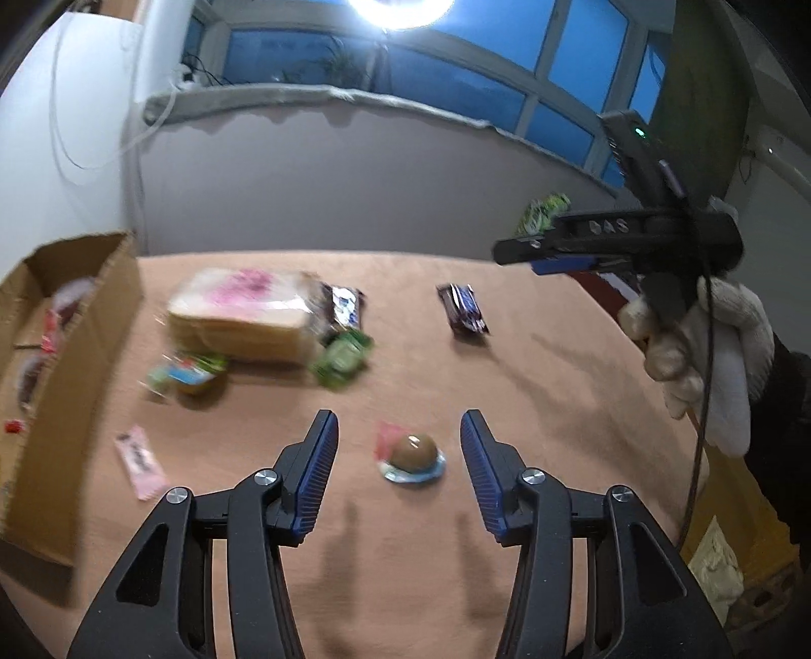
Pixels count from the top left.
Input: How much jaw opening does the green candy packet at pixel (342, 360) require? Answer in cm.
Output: Around 2.8 cm
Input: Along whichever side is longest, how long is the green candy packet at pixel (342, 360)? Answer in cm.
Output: Around 4.8 cm
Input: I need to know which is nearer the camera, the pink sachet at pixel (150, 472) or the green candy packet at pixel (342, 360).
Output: The pink sachet
